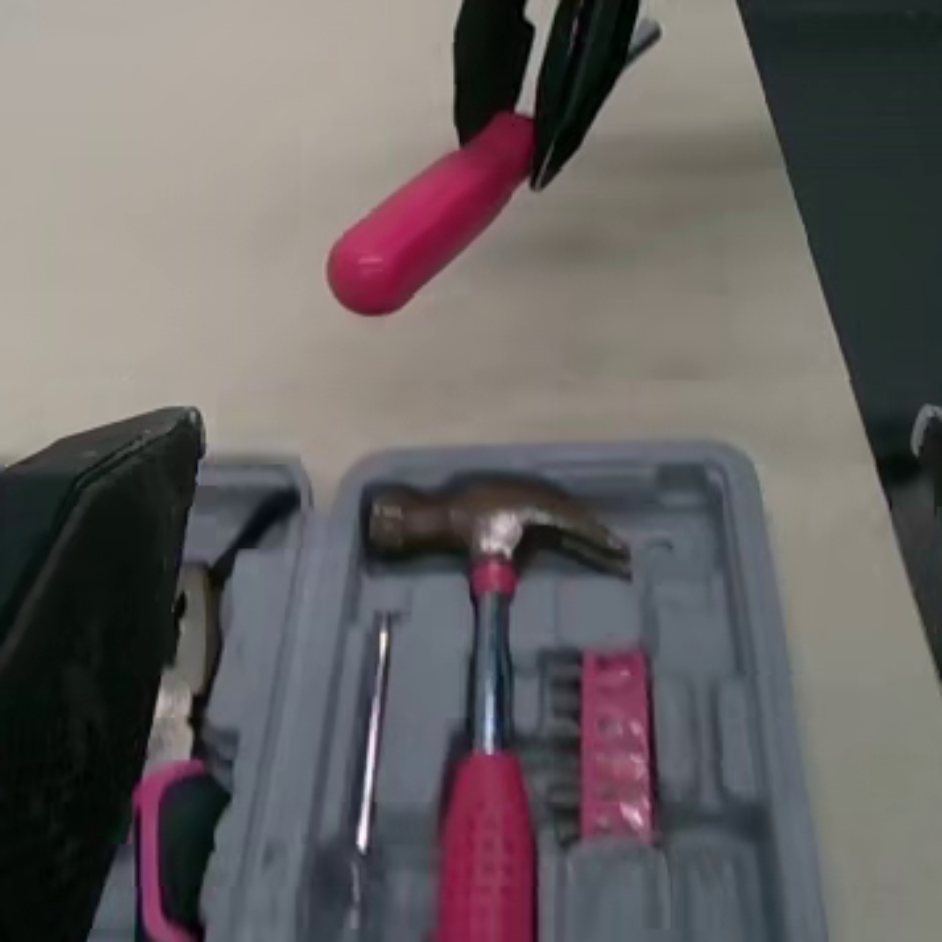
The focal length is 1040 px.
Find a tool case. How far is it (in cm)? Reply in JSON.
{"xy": [724, 885], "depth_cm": 22.8}
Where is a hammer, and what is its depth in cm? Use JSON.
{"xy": [489, 521], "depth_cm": 28.6}
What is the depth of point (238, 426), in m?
0.348
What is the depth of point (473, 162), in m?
0.273
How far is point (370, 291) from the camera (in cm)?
23.5
